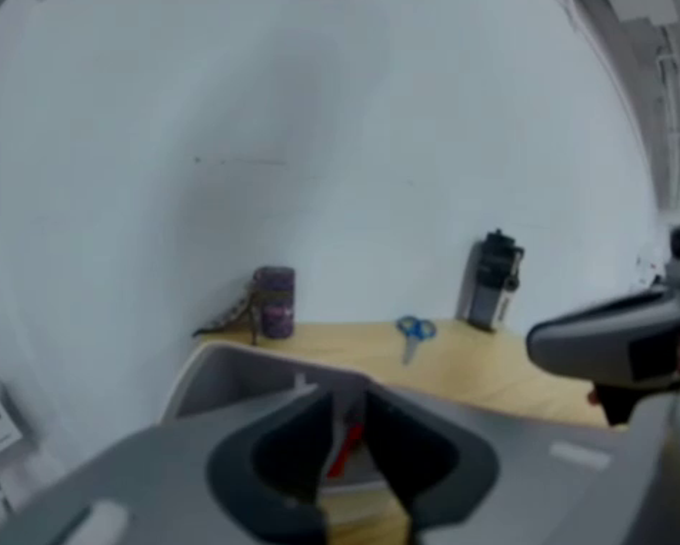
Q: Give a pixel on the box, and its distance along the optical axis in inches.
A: column 232, row 369, 5 inches
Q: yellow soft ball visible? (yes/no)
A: no
